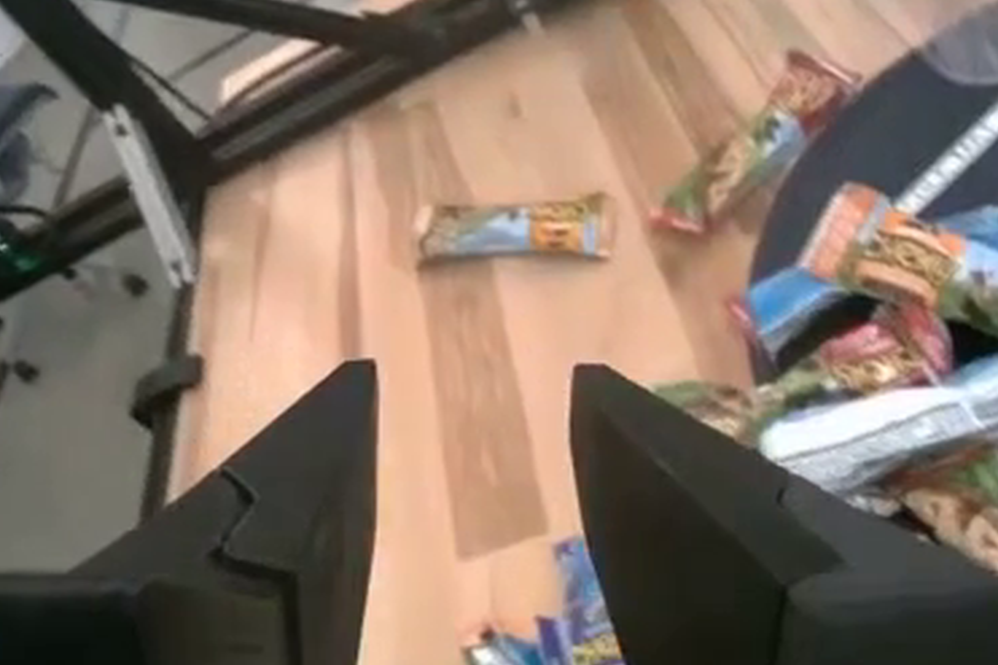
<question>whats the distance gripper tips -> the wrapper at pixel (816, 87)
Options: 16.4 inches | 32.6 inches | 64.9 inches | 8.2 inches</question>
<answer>16.4 inches</answer>
